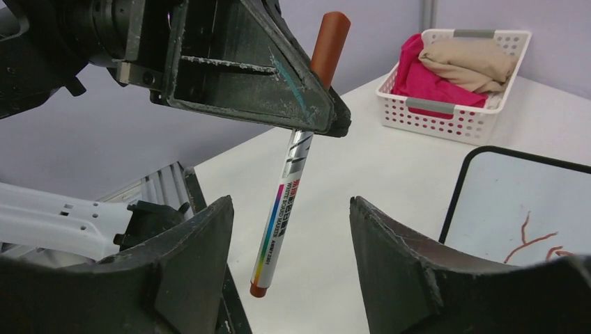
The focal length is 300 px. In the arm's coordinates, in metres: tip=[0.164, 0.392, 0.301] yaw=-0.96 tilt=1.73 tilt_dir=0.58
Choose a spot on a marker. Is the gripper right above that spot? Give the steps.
Marker: pixel (335, 24)
Where the gripper would land: (290, 201)
Error right in the picture ≈ 0.034 m
Error up in the picture ≈ 0.031 m
Picture right, in the arm's axes = (cos(yaw), sin(yaw)) = (cos(-0.96), sin(-0.96)) = (0.574, -0.819)
Picture up, in the arm's axes = (-sin(yaw), cos(yaw)) = (0.819, 0.574)
Move = error right × picture right + error up × picture up = 0.034 × (0.574, -0.819) + 0.031 × (0.819, 0.574) = (0.045, -0.010) m
Target = tip + move = (0.164, 0.392) + (0.045, -0.010) = (0.209, 0.382) m
Distance to move = √(0.045² + (-0.010)²) = 0.046 m
Lined up (within 0.02 m)? 0.046 ≥ 0.02, so no
